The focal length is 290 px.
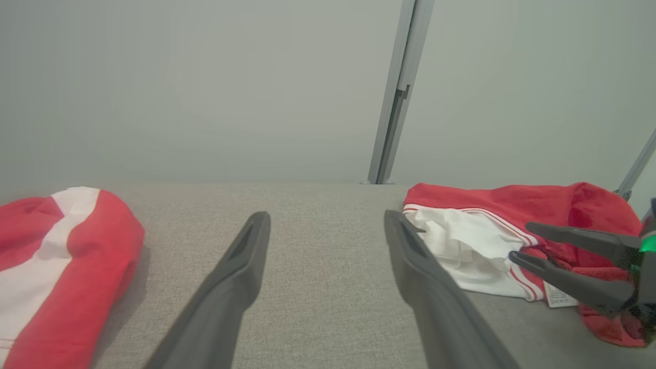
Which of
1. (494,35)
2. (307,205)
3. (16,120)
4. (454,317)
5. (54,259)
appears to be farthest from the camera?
(494,35)

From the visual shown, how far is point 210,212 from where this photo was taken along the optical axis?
33.9cm

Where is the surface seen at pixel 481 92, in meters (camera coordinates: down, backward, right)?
(-0.243, -0.752, 0.404)

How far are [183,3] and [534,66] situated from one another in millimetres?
840

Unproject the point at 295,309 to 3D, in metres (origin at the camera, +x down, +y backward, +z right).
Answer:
(0.100, -0.225, -0.026)

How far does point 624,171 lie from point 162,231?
144.1 centimetres

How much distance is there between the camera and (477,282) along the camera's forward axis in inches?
10.72

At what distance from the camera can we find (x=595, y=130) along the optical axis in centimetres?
87.9

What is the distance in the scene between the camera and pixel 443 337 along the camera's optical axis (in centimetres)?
6.3

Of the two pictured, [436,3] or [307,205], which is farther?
[436,3]

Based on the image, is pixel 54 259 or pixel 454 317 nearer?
pixel 454 317

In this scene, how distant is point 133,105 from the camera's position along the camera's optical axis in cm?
58.8

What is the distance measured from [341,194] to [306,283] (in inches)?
7.71

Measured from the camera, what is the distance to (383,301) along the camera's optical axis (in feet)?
0.794

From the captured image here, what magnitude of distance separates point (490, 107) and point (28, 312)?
3.034 feet

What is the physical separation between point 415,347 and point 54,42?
29.38 inches

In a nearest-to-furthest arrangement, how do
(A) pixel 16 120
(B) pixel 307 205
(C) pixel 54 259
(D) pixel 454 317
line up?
(D) pixel 454 317 → (C) pixel 54 259 → (B) pixel 307 205 → (A) pixel 16 120

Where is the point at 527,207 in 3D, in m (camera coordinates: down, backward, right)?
(0.026, -0.318, 0.228)

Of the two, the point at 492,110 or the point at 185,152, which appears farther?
the point at 492,110

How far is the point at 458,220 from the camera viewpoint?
0.301 meters

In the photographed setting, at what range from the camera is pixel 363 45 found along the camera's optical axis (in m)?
0.645

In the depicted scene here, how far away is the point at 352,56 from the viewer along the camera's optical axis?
2.128 ft

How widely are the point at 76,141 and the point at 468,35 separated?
2.961 feet
